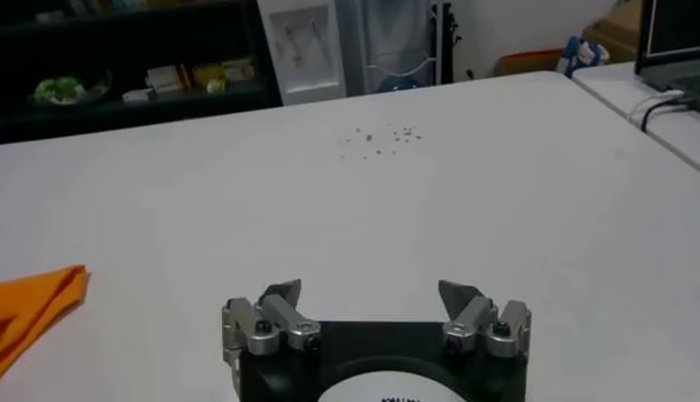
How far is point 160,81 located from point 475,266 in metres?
1.940

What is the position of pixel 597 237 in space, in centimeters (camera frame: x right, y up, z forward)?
(22.4, -3.3, 32.1)

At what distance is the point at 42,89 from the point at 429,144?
1.997 m

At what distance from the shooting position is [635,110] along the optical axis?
0.471 metres

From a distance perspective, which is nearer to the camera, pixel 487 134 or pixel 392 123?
pixel 487 134

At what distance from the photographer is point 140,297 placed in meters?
0.337

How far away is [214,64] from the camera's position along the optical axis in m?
1.804

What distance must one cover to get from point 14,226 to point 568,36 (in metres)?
2.330

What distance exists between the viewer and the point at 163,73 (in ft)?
5.871

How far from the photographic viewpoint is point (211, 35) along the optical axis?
1787mm

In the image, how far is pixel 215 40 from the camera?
179.7 cm

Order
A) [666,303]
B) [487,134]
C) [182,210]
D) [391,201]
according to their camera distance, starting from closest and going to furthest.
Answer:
[666,303] < [391,201] < [182,210] < [487,134]

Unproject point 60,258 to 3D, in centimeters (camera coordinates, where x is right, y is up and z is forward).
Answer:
(-31.9, -6.4, 39.6)

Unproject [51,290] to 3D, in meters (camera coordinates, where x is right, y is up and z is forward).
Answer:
(-0.291, -0.087, 0.350)

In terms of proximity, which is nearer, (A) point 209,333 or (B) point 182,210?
(A) point 209,333

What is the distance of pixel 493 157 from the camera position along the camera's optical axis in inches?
17.25

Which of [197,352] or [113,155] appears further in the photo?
[113,155]

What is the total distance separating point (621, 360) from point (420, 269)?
152mm

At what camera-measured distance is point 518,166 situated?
16.45 inches

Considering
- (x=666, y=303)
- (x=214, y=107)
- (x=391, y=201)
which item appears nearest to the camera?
(x=666, y=303)

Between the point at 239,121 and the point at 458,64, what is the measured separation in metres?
1.672

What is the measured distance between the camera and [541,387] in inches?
9.13

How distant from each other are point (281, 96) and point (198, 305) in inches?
56.65
